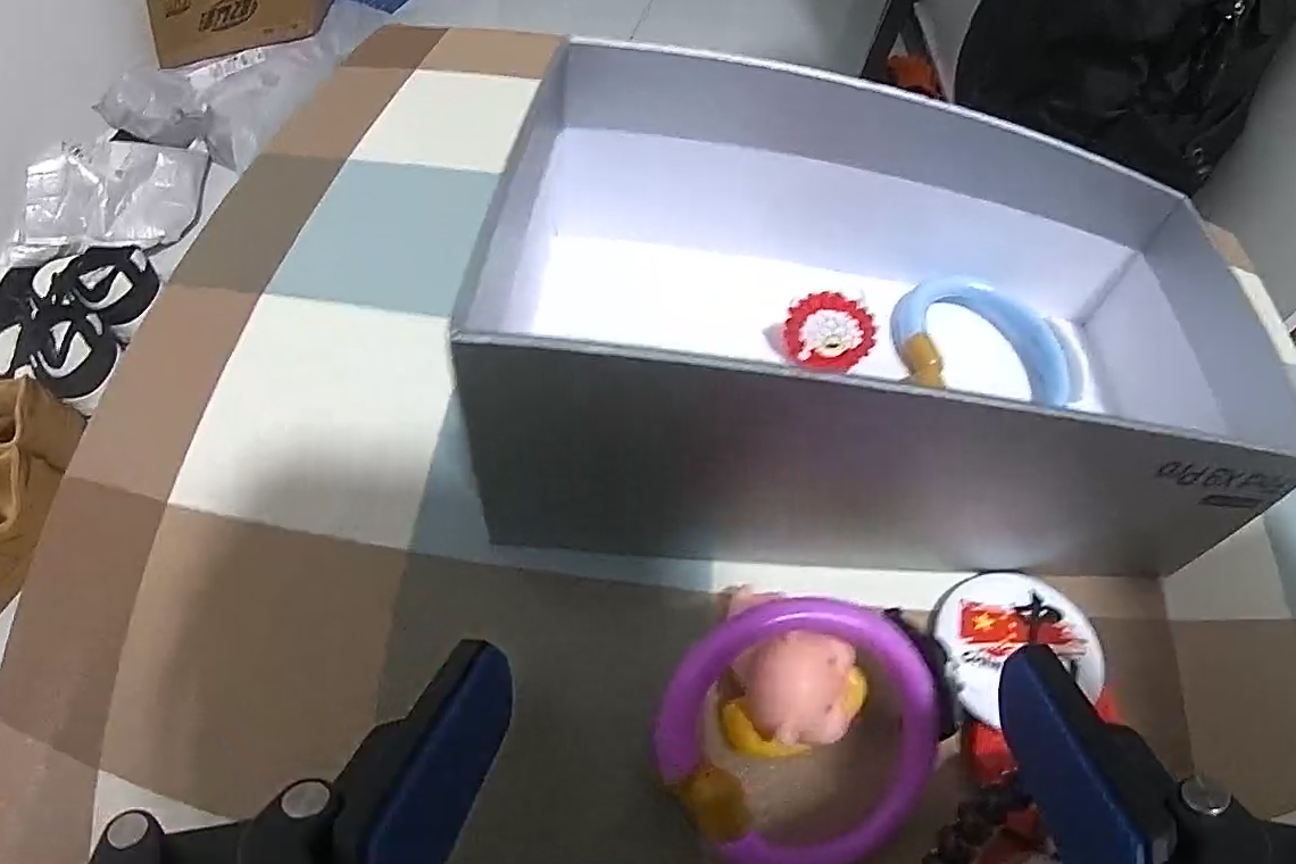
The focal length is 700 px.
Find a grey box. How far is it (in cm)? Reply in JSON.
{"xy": [673, 198], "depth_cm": 17.3}
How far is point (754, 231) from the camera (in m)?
0.184
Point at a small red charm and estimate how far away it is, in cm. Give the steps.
Location: (831, 331)
Endpoints: (784, 326), (874, 336)
Size in the image = √((874 − 784)² + (336 − 326)²) = 91 px
Physical size ≈ 2.2 cm
Depth = focal length × physical size / size in the image = 700 × 2.2 / 91 = 16.9 cm
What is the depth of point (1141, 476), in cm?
12.1
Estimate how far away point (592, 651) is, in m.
0.129
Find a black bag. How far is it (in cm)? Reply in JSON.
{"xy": [1128, 28], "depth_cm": 34.5}
